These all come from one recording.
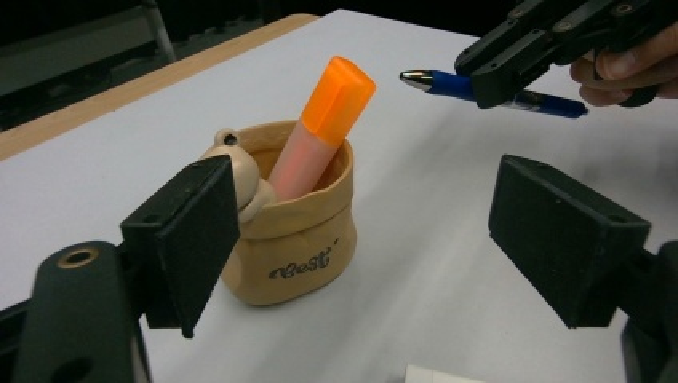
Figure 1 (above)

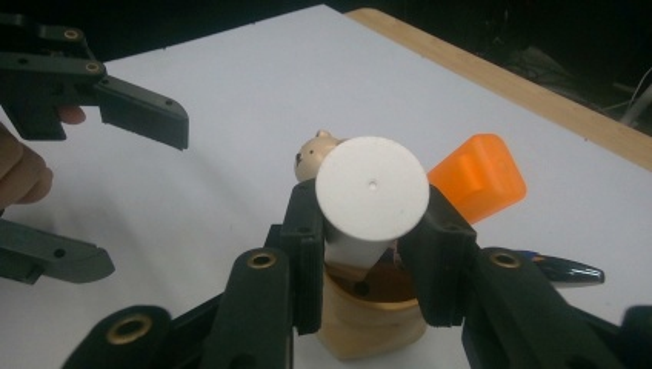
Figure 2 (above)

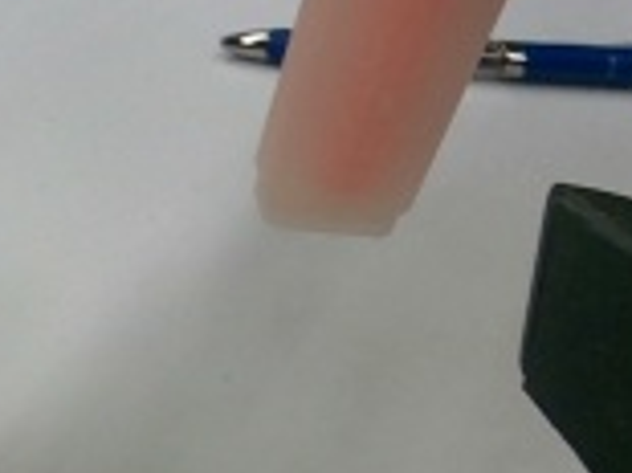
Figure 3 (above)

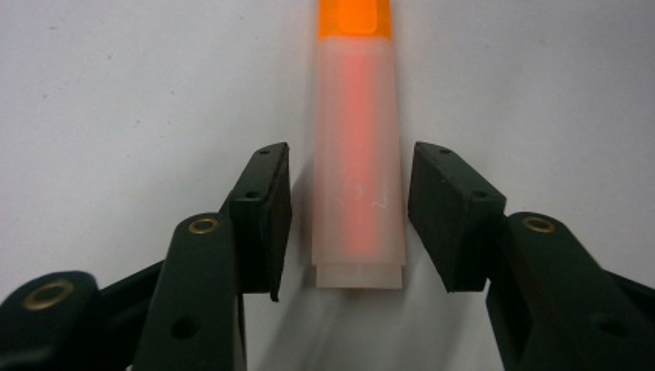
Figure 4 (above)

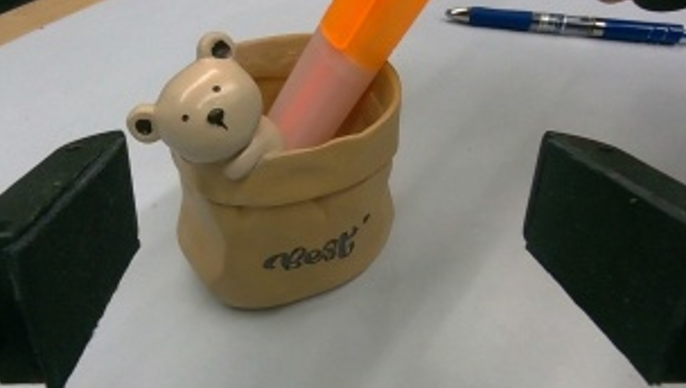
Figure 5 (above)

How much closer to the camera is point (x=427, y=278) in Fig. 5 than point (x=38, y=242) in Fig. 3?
4.4 cm
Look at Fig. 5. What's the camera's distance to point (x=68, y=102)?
28.1 cm
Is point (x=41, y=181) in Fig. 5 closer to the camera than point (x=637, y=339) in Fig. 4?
No
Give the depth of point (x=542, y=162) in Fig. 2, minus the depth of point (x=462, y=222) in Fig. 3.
4.0 cm
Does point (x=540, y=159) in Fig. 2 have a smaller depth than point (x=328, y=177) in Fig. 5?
No
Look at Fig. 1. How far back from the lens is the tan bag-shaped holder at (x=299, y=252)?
17.1 cm
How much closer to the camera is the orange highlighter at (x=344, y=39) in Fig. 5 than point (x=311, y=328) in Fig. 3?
7.3 cm
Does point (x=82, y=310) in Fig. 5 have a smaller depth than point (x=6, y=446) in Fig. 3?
Yes
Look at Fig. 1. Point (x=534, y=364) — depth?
17.3 cm
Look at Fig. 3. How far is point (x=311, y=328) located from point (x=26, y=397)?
7.4 cm
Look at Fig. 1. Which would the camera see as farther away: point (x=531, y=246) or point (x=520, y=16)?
Point (x=520, y=16)
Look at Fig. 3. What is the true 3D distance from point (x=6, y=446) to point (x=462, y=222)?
13.7 cm
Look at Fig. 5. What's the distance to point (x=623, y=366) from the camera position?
18.0 cm
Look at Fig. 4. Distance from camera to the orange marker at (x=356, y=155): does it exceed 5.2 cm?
Yes
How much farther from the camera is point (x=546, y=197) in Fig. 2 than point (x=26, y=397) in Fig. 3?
5.5 cm
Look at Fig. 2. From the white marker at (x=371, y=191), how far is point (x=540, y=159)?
28.6 cm
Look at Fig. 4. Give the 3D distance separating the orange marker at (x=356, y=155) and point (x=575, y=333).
6.3 cm
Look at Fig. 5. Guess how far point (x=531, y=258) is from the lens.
21.0 cm
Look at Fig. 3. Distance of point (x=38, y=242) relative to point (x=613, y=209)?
18.1 cm
